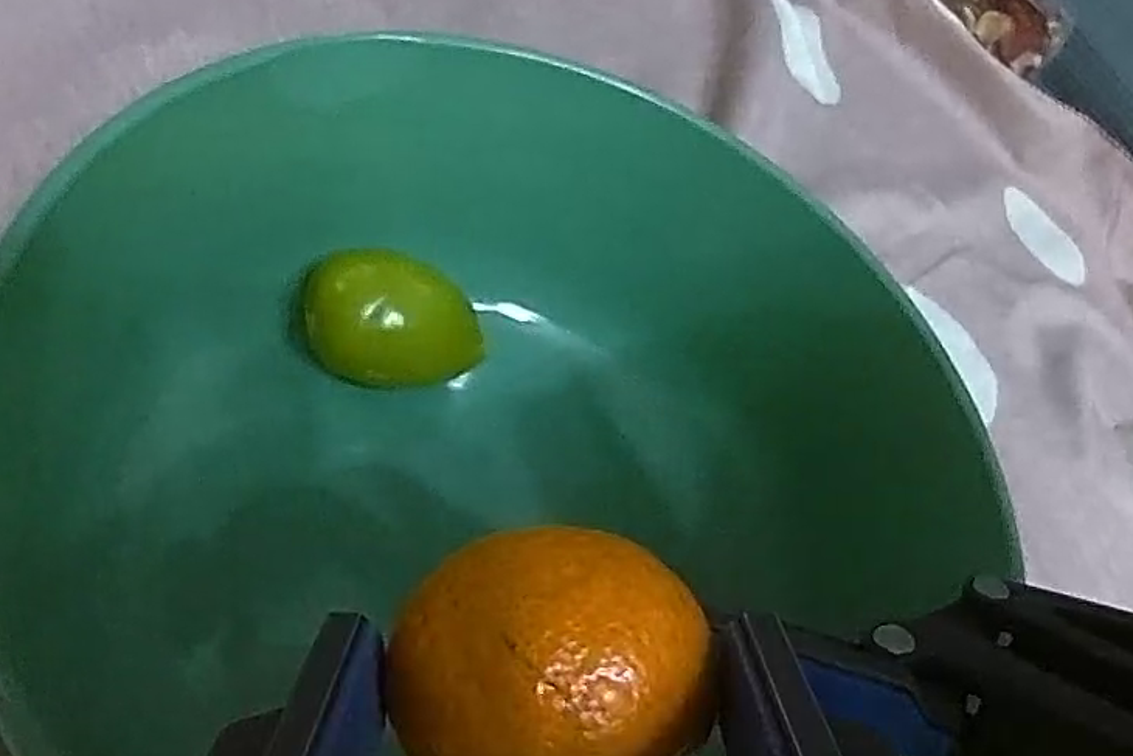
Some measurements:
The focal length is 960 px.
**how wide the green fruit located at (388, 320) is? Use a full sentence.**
To fit around the green fruit located at (388, 320), the fingers should spread 43mm.

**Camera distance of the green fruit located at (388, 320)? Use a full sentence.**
Relative to the camera, the green fruit located at (388, 320) sits at a depth of 225mm.

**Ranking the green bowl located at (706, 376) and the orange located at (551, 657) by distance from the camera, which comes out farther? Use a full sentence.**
For the green bowl located at (706, 376) versus the orange located at (551, 657), the deeper object is the green bowl.

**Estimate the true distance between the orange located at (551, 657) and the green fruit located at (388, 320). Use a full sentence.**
Measured point to point, the orange located at (551, 657) and the green fruit located at (388, 320) are 134mm apart.

